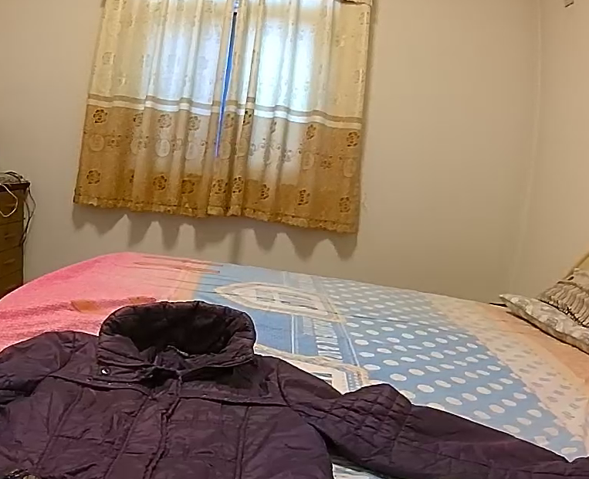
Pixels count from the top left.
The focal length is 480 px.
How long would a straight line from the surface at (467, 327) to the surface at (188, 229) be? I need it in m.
The distance of the surface at (467, 327) from the surface at (188, 229) is about 1.51m.
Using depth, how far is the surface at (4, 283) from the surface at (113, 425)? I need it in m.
Between the surface at (4, 283) and the surface at (113, 425), the distance is 2.05m.
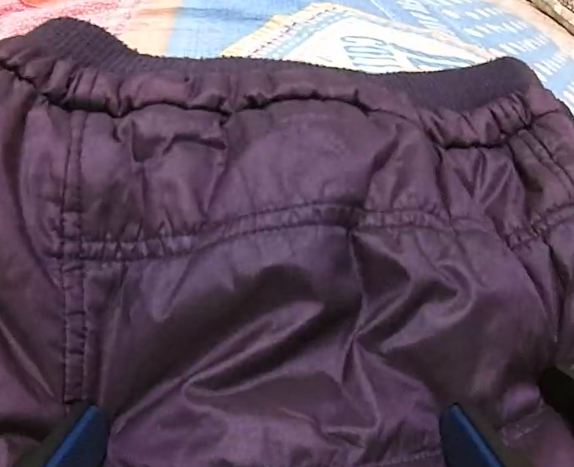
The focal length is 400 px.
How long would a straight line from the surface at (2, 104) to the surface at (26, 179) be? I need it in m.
The distance of the surface at (2, 104) from the surface at (26, 179) is about 0.03m.
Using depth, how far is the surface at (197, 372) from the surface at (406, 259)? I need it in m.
Between the surface at (197, 372) and the surface at (406, 259), the distance is 0.07m.
